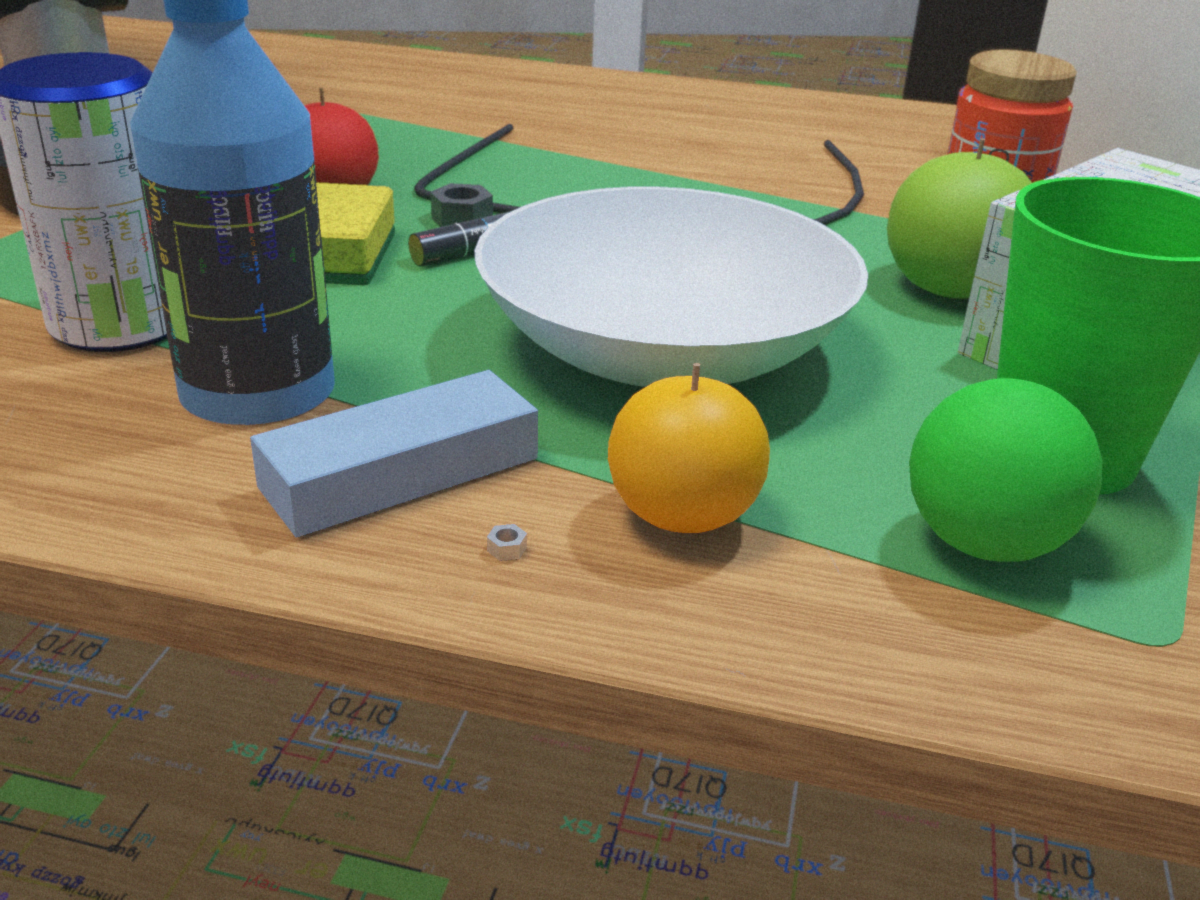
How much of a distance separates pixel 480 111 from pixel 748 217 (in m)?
0.348

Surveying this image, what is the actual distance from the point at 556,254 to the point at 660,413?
0.686ft

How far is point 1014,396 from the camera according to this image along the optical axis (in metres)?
0.413

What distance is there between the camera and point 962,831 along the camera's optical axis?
111.0 cm

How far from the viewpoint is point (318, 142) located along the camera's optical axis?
26.93 inches

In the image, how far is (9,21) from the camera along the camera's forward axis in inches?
25.10

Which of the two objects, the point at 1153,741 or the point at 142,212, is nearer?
the point at 1153,741

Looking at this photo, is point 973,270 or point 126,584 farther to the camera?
point 973,270

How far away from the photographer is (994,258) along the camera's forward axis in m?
0.550

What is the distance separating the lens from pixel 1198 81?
65.3cm

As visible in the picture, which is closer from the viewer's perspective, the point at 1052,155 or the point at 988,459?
the point at 988,459

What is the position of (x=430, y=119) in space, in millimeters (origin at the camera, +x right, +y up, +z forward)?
(-125, 243, 872)

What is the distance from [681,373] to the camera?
0.495 m

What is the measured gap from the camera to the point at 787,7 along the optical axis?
12.184ft

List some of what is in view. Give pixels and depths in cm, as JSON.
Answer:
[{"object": "nut", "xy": [460, 203], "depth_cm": 68.3}, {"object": "ball", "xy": [1005, 470], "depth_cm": 40.1}]

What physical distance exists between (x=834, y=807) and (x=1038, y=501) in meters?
0.799

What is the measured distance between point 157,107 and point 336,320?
0.163 m

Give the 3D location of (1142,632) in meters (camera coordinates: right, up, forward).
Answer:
(0.188, -0.063, 0.411)
